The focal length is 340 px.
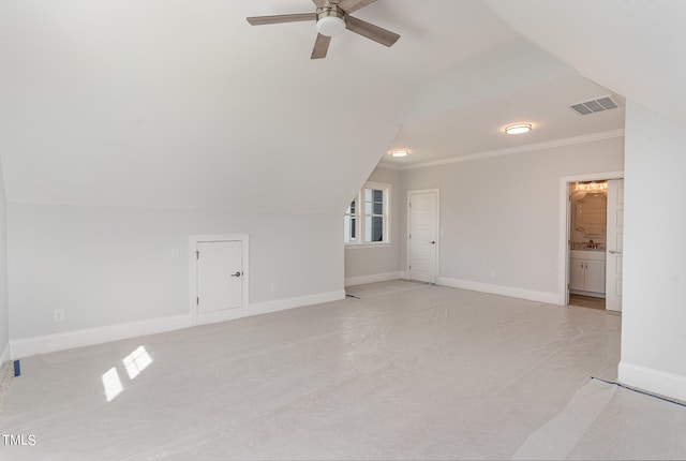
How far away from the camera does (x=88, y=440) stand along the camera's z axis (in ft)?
6.55

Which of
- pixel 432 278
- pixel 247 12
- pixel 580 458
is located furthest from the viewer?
pixel 432 278

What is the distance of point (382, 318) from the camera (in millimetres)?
4559

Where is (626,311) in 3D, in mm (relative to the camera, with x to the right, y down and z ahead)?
(2305, 658, 2742)

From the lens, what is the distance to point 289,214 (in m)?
5.23

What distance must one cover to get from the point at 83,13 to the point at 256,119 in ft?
5.24

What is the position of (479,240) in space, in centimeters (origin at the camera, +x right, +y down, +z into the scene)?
(257, 19, 633)

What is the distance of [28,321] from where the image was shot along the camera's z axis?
10.8 ft

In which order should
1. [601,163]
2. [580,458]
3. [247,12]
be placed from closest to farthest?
[580,458], [247,12], [601,163]

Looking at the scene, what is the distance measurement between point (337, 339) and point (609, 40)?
10.8 feet

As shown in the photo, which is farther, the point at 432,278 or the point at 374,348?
the point at 432,278

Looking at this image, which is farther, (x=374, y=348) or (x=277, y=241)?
(x=277, y=241)

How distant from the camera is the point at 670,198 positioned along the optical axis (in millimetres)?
2547

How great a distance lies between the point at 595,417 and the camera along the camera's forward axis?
223 cm

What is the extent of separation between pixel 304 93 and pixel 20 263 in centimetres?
325

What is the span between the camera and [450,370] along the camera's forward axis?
116 inches

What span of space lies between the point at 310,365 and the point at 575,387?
84.9 inches

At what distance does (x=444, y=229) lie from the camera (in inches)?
273

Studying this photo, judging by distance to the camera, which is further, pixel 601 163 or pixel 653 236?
pixel 601 163

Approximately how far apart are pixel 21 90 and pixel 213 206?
7.01ft

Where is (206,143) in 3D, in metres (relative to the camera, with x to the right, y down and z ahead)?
(-1.47, -0.94, 3.62)

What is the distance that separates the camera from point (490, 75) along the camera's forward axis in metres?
3.51

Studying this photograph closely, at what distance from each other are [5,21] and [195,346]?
2973 millimetres
